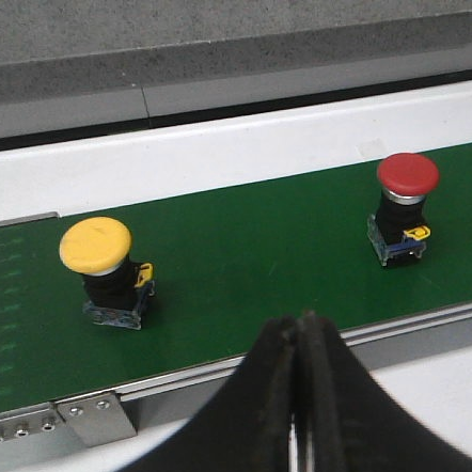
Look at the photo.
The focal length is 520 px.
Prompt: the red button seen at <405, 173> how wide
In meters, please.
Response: Roughly 0.038 meters.

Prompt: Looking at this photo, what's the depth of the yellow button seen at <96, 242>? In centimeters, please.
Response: Looks like 29.3 centimeters.

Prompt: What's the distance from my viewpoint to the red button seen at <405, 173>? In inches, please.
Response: Its depth is about 13.1 inches.

